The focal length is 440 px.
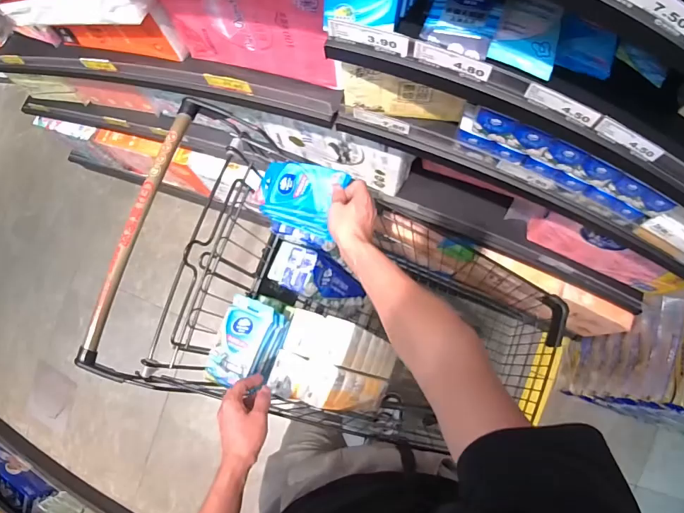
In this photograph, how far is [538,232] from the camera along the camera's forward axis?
900mm

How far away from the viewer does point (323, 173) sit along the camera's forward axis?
0.671 metres

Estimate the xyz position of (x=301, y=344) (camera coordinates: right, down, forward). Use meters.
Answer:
(-0.068, 0.145, 0.712)

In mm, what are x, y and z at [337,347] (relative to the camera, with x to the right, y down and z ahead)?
(-7, 146, 690)

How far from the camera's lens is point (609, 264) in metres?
0.864

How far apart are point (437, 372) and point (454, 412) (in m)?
0.048

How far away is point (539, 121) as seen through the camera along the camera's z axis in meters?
0.501

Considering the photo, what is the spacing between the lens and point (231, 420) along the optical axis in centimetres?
51.8

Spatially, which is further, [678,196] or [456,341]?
[678,196]

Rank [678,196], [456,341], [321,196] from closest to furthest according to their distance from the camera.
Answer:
[456,341], [678,196], [321,196]

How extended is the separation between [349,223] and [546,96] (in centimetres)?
30.2

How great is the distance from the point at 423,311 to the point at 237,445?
0.286m

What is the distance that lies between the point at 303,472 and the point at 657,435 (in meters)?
1.480

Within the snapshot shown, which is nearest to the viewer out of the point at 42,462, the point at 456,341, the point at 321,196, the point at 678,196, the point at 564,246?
the point at 456,341

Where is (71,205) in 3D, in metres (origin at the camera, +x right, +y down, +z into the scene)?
(-1.143, -0.248, 1.593)

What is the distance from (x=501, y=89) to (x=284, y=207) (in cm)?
37.6

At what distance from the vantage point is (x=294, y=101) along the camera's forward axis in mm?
701

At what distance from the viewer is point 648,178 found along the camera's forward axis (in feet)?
1.555

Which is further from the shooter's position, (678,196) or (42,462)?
(42,462)

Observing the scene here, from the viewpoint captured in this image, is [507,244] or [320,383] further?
[507,244]

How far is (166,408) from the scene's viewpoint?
141.7 centimetres

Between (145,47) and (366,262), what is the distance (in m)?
0.621

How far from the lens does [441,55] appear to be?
1.511 ft
